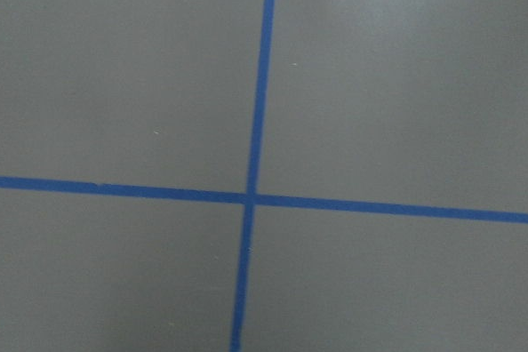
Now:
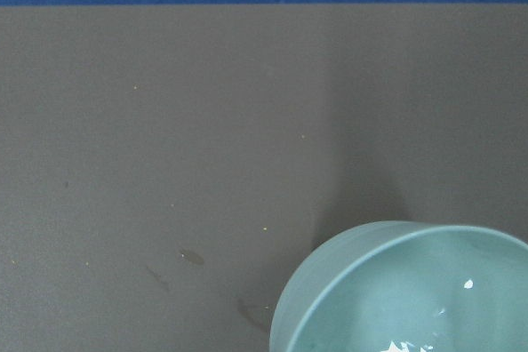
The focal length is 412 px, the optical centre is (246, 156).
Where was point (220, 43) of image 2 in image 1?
out of view
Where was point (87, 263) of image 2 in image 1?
out of view
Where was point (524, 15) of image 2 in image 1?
[84, 198]
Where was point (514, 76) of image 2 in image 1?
[79, 230]
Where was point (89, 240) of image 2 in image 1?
out of view
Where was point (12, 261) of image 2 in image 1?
out of view
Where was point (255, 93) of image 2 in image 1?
out of view
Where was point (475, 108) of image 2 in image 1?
[57, 246]
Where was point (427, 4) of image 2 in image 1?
[29, 188]
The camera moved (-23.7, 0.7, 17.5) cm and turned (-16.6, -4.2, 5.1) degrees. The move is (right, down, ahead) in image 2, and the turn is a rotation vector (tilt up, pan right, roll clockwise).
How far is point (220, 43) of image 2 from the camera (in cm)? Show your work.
Same point in image 1: out of view, so can't triangulate
Depth by eye: about 17.9 cm
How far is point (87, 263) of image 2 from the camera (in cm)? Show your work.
Same point in image 1: out of view, so can't triangulate
Depth by eye: about 19.8 cm
